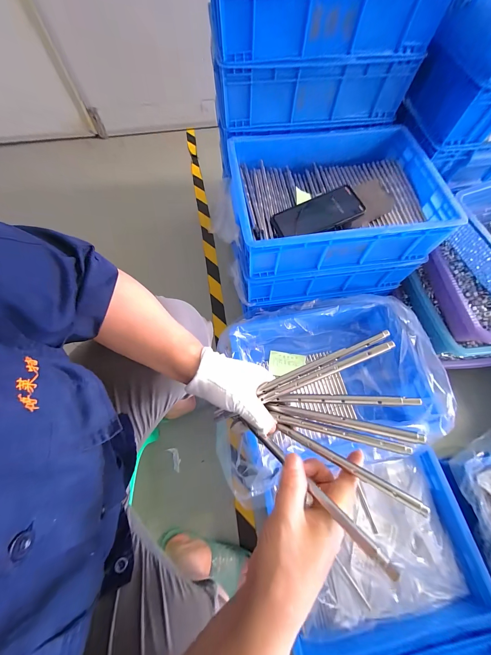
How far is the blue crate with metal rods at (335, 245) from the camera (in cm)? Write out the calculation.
Opposite edges: (233, 210), (453, 195)
Actual size ≈ 48.3 cm
Size in pixels = sqrt((453 - 233)^2 + (210 - 195)^2) = 221 px
Focal length ≈ 240 px
Distance from the camera = focal length * actual size / size in pixels = 240 * 48.3 / 221 = 52.5 cm
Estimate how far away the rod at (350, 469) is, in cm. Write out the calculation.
Opposite edges: (277, 425), (430, 513)
Actual size ≈ 16.5 cm
Size in pixels = sqrt((430 - 277)^2 + (513 - 425)^2) = 177 px
Distance from the camera = focal length * actual size / size in pixels = 240 * 16.5 / 177 = 22.4 cm
